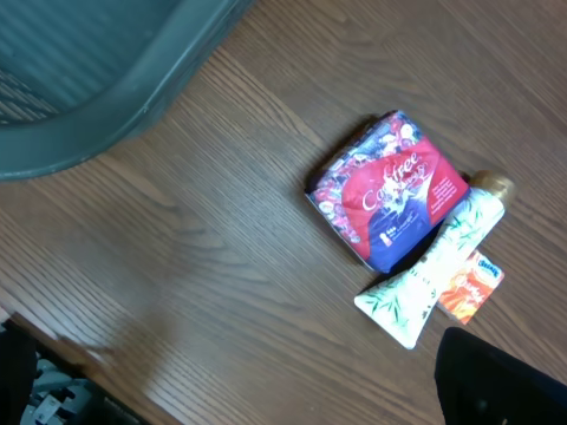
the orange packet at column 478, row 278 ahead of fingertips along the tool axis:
11.0 in
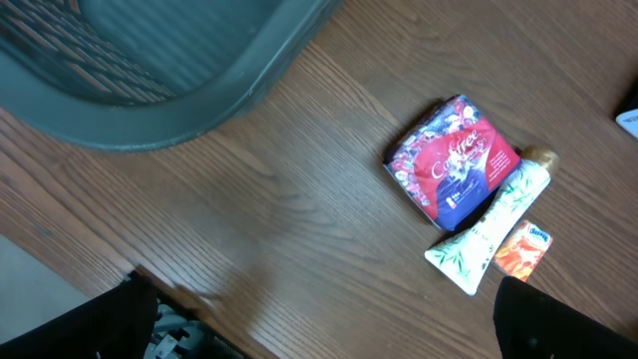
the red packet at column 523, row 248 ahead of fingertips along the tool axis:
10.7 in
